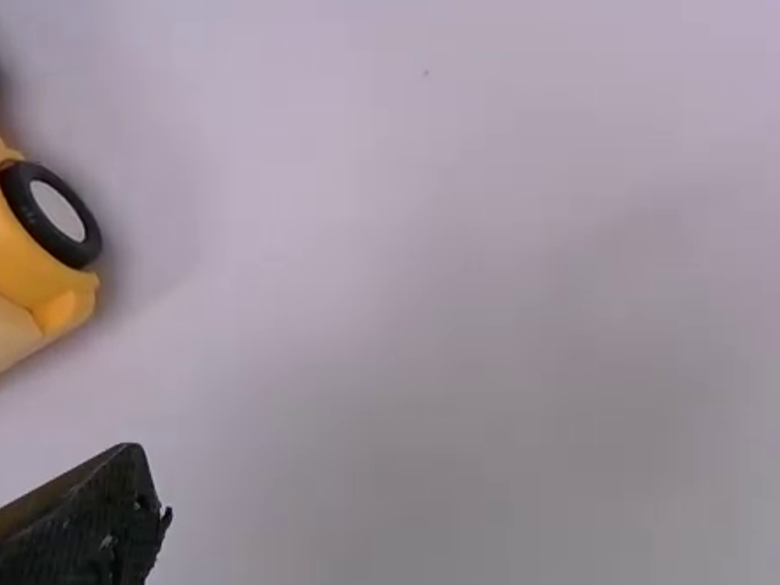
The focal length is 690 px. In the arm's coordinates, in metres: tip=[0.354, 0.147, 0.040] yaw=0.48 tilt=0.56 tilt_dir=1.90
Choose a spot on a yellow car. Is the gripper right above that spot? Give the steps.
Yellow car: at (11, 238)
Going straight down, the gripper lands at: (465, 399)
Offset right in the image ≈ -0.091 m
Offset up in the image ≈ 0.038 m
Image right, in the arm's axes = (cos(yaw), sin(yaw)) = (cos(0.48), sin(0.48)) = (0.887, 0.462)
Image up, in the arm's axes = (-sin(yaw), cos(yaw)) = (-0.462, 0.887)
Move = offset right × image right + offset up × image up = -0.091 × (0.887, 0.462) + 0.038 × (-0.462, 0.887) = (-0.098, -0.008) m
Goal = tip + move = (0.354, 0.147) + (-0.098, -0.008) = (0.256, 0.139) m
Distance to move = √((-0.098)² + (-0.008)²) = 0.098 m
Lined up (within 0.02 m)? 0.098 ≥ 0.02, so no
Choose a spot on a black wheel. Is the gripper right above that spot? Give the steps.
Black wheel: at (50, 209)
Going straight down, the gripper lands at: (465, 399)
Offset right in the image ≈ -0.090 m
Offset up in the image ≈ 0.044 m
Image right, in the arm's axes = (cos(yaw), sin(yaw)) = (cos(0.48), sin(0.48)) = (0.887, 0.462)
Image up, in the arm's axes = (-sin(yaw), cos(yaw)) = (-0.462, 0.887)
Move = offset right × image right + offset up × image up = -0.090 × (0.887, 0.462) + 0.044 × (-0.462, 0.887) = (-0.100, -0.003) m
Goal = tip + move = (0.354, 0.147) + (-0.100, -0.003) = (0.254, 0.144) m
Distance to move = √((-0.100)² + (-0.003)²) = 0.100 m
Lined up (within 0.02 m)? 0.100 ≥ 0.02, so no
